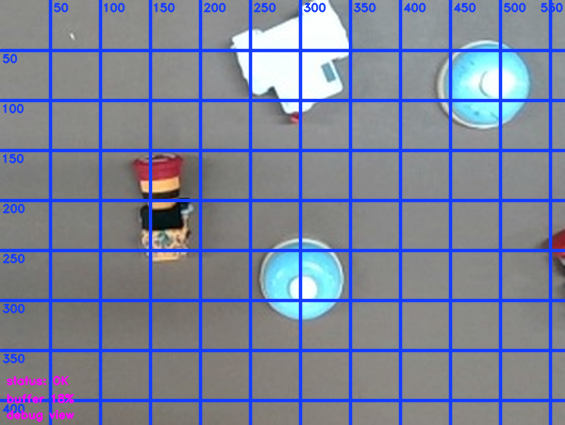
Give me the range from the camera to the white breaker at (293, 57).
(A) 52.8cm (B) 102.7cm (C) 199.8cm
(A) 52.8cm
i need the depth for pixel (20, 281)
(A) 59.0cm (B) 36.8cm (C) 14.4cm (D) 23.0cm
(A) 59.0cm
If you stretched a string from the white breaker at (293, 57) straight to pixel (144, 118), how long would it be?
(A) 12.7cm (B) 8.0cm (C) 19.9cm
(A) 12.7cm
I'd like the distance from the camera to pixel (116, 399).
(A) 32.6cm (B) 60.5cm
(B) 60.5cm
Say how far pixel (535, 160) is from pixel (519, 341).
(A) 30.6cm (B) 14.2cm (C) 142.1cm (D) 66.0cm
(B) 14.2cm
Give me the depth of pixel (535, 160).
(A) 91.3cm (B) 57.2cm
(B) 57.2cm
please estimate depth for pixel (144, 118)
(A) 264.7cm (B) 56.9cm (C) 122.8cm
(B) 56.9cm
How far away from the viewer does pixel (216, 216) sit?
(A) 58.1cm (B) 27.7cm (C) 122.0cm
(A) 58.1cm
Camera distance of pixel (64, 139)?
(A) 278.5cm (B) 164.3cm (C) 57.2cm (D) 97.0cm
(C) 57.2cm
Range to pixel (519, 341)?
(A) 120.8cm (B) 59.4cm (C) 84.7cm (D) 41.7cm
(B) 59.4cm
